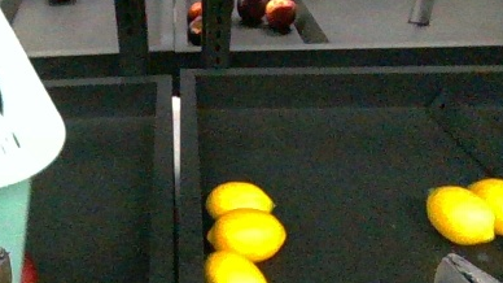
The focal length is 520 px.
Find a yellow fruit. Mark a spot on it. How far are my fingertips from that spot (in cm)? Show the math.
Where the fingertips would meet: at (221, 270), depth ~ 10.0 cm
Yellow fruit: at (245, 233), depth ~ 61.3 cm
Ahead = object depth - fingertip depth = 61.3 - 10.0 = 51.3 cm
Right of the fingertips ~ 6.9 cm
Down from the fingertips ~ 7.1 cm
Total distance = sqrt(ahead**2 + right**2 + down**2) = sqrt(51.3**2 + 6.9**2 + 7.1**2) = 52.2 cm
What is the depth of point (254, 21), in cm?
119.3
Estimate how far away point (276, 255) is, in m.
0.638
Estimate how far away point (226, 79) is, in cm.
89.7
